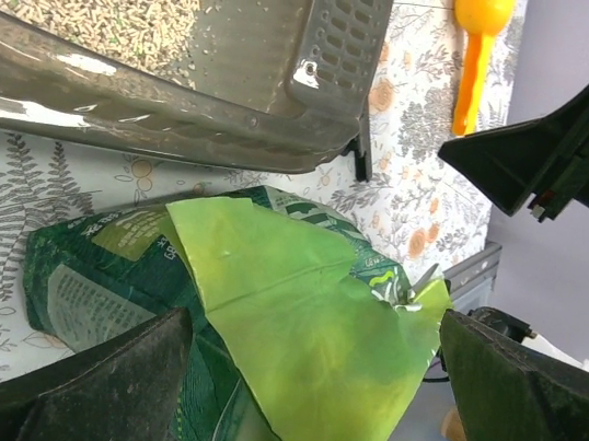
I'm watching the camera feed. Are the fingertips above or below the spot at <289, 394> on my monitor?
above
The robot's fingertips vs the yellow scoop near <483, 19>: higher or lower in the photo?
lower
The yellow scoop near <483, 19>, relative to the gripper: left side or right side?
right
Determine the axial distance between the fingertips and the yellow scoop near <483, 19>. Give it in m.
0.402 m
